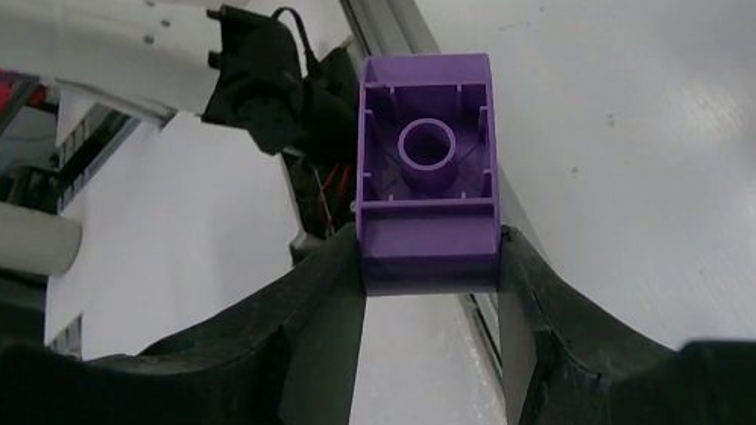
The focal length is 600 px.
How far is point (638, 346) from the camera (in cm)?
7.6
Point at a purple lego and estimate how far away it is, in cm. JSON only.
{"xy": [430, 231], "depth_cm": 13.2}
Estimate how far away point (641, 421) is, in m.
0.045
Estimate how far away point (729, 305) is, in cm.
31.1
